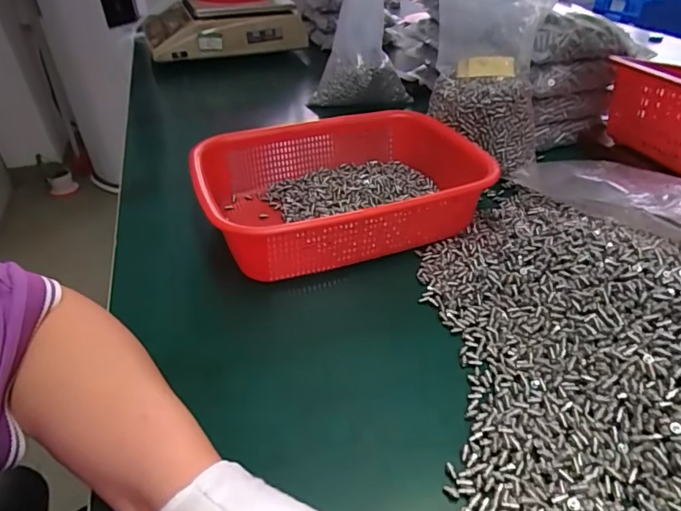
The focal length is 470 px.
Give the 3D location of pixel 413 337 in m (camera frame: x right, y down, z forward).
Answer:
(0.060, 0.066, 0.383)

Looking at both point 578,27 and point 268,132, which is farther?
point 578,27

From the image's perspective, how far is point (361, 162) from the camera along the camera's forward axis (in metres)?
0.590

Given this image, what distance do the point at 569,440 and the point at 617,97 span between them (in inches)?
19.91

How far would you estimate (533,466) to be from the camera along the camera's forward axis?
0.284 meters

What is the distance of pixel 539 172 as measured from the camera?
54.3 centimetres

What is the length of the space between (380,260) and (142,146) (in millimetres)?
843

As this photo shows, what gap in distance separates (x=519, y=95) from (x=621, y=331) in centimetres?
29.6

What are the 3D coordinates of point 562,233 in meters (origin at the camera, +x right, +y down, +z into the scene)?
(0.200, -0.020, 0.420)

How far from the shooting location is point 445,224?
0.453m

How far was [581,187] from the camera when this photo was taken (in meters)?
0.480

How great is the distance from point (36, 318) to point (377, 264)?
0.277 meters

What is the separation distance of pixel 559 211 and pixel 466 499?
1.122ft

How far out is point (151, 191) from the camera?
113.7 centimetres

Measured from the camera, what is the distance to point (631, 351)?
32.1 cm

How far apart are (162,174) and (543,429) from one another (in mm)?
1009

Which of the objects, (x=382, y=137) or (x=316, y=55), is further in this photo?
(x=316, y=55)

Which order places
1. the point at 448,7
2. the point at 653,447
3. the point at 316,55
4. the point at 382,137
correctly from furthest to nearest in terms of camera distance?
1. the point at 316,55
2. the point at 448,7
3. the point at 382,137
4. the point at 653,447

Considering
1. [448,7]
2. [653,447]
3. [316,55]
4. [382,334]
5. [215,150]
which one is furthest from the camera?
[316,55]

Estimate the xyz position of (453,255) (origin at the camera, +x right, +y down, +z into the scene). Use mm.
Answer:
(108, 0, 446)

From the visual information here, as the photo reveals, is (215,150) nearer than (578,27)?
Yes

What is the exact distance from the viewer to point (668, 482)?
268 mm

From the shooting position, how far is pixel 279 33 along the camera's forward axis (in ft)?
3.101
